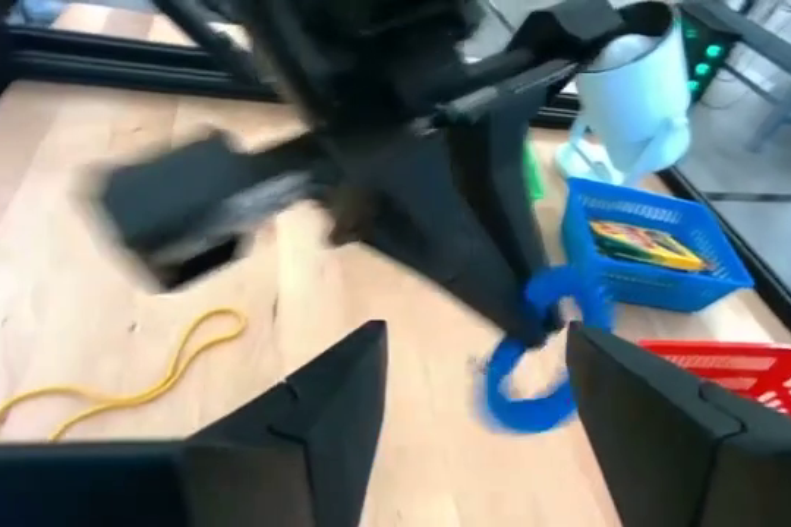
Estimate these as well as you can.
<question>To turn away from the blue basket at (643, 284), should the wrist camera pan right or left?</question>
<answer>left</answer>
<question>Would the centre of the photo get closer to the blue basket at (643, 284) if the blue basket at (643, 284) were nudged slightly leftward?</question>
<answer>yes</answer>
